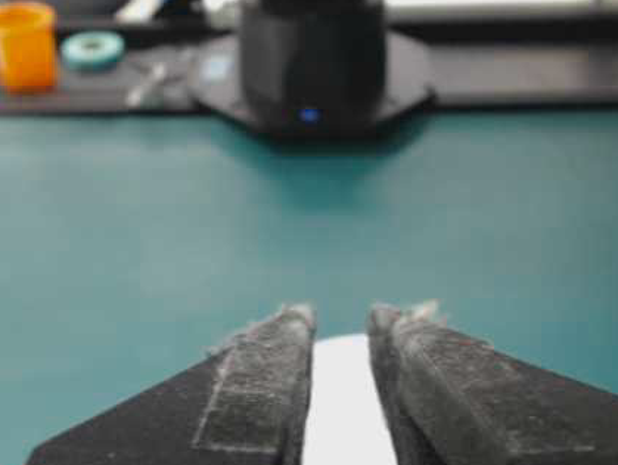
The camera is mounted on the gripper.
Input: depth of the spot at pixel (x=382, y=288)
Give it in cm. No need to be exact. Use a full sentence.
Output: Seen from the camera, the spot at pixel (x=382, y=288) lies at a depth of 62cm.
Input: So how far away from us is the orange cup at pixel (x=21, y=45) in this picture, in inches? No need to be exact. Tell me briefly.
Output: The depth of the orange cup at pixel (x=21, y=45) is 31in.
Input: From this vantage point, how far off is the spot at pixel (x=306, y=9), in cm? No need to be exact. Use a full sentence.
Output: Seen from the camera, the spot at pixel (x=306, y=9) lies at a depth of 71cm.
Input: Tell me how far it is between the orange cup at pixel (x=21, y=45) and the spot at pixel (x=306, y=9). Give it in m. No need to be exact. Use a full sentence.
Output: The distance separating the orange cup at pixel (x=21, y=45) and the spot at pixel (x=306, y=9) is roughly 0.25m.
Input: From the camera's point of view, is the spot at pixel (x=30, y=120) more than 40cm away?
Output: Yes
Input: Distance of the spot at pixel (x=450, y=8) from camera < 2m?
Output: Yes
